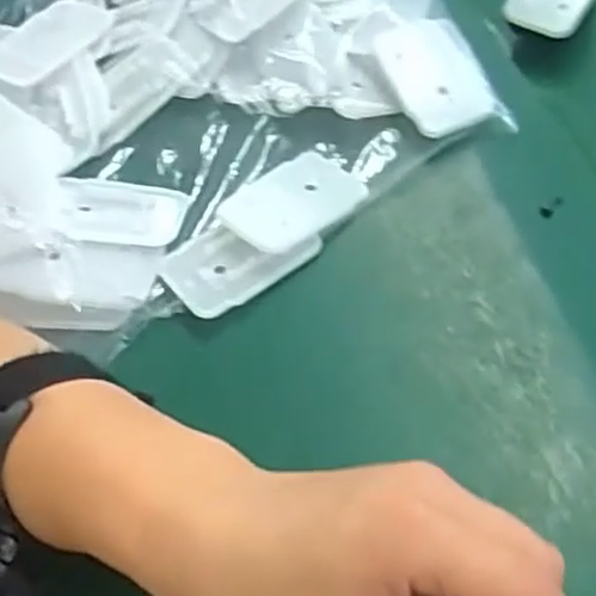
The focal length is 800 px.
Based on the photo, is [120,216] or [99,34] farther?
[99,34]

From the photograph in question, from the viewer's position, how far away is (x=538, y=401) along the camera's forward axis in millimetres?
320

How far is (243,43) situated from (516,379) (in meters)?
0.228

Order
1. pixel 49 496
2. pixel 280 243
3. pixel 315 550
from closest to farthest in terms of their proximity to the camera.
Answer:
pixel 315 550, pixel 49 496, pixel 280 243

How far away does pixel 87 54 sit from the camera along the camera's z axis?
0.439 meters

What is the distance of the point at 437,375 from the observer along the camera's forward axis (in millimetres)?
333

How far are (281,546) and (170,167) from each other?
0.246 metres

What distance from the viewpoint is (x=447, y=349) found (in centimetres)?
34.1

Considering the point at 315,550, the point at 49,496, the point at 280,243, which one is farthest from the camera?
the point at 280,243

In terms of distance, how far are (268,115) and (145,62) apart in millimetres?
72

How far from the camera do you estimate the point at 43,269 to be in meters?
0.375

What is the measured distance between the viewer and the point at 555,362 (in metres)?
0.330

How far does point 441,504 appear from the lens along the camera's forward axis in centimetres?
22.2

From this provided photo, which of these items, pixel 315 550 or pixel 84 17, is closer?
pixel 315 550

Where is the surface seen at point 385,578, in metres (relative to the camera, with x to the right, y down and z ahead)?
(0.024, 0.076, 0.214)

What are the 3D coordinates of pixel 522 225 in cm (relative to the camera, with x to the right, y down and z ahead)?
(10.8, -3.5, 37.2)

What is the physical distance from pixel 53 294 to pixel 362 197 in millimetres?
147

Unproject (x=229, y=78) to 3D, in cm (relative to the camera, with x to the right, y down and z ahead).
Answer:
(-3.2, -10.9, 40.7)

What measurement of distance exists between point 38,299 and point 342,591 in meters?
0.212

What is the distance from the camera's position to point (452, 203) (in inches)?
15.03

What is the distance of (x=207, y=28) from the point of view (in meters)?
0.440

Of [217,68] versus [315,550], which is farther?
[217,68]

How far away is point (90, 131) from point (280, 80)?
0.096m
